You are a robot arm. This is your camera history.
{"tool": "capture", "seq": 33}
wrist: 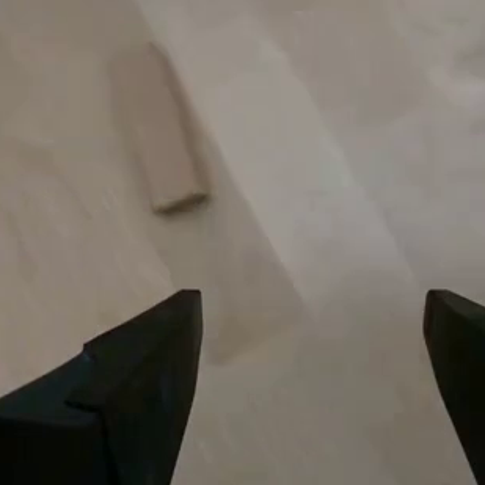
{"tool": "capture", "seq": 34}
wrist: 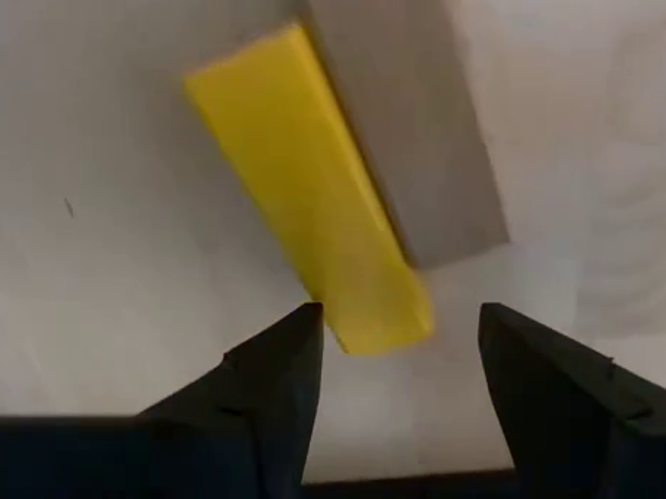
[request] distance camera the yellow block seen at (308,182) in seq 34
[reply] 0.087 m.
